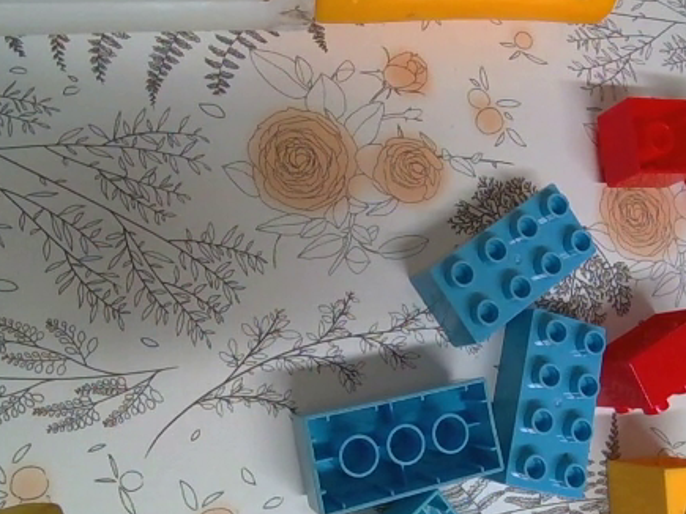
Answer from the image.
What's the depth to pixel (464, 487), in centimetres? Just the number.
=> 21.8
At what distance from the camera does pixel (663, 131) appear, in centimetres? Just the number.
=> 24.4
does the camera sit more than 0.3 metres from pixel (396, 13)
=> no
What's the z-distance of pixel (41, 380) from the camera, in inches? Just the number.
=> 7.5
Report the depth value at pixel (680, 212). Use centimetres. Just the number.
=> 26.9
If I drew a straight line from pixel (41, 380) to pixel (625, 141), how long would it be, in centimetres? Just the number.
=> 23.1
